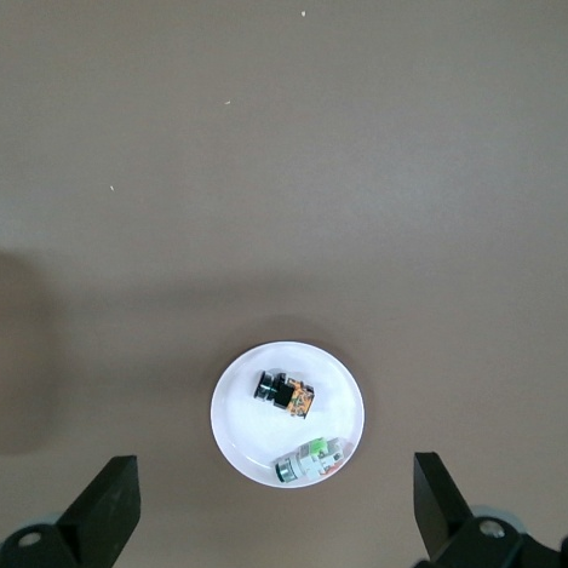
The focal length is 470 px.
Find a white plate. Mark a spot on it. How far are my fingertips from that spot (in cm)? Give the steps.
Where the fingertips would meet: at (275, 463), depth ~ 16.4 cm
White plate: at (253, 432), depth ~ 58.0 cm
Forward = object depth - fingertip depth = 58.0 - 16.4 = 41.6 cm
Right of the fingertips ~ -5.5 cm
Down from the fingertips ~ 11.4 cm
Distance = sqrt(forward**2 + right**2 + down**2) = sqrt(41.6**2 + (-5.5)**2 + 11.4**2) = 43.5 cm
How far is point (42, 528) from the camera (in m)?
0.11
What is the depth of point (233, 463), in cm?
56.6
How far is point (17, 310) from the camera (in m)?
0.56
